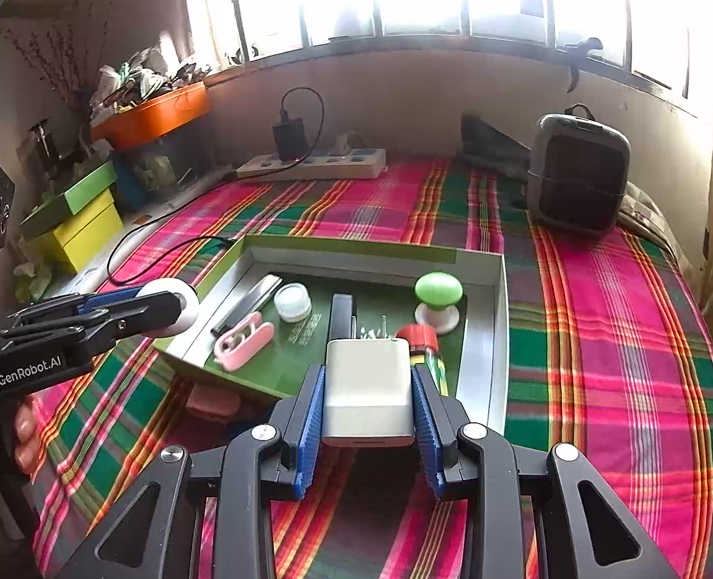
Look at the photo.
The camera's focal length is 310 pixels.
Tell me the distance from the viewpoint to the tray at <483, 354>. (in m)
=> It's roughly 0.201 m from the lens.
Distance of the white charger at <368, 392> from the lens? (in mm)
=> It's 105 mm away.
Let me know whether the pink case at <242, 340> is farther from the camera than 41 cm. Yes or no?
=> No
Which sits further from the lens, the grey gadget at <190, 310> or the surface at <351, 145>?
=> The surface at <351, 145> is deeper.
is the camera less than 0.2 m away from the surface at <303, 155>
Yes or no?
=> No
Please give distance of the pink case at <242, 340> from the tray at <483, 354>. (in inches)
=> Looks like 6.9 in.
